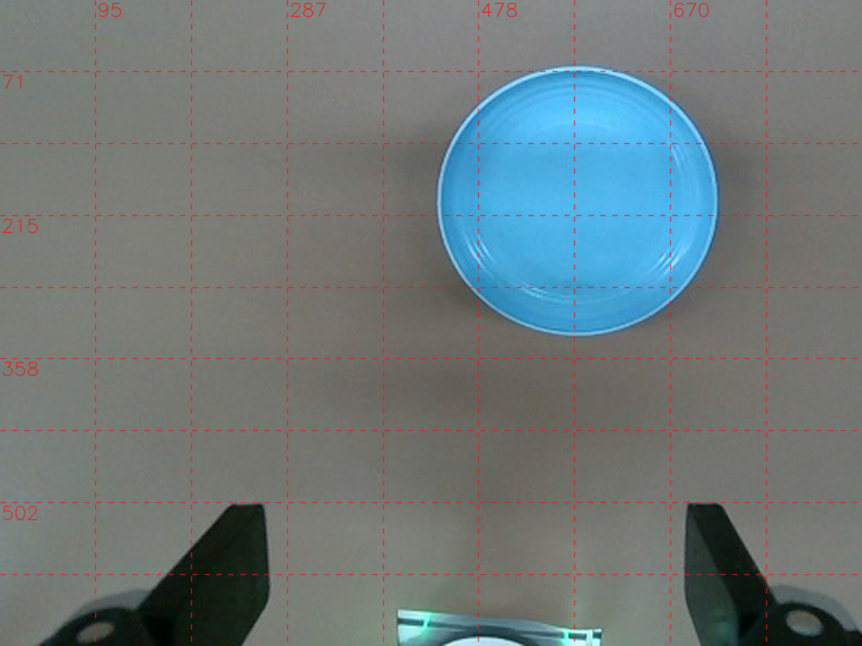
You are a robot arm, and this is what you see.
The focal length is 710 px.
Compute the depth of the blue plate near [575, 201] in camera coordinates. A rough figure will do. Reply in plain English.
Looking through the camera, the blue plate near [575, 201] is about 522 mm away.
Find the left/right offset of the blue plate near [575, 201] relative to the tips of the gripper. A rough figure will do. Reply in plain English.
Relative to the jaws, the side-to-side position of the blue plate near [575, 201] is 48 mm to the right.
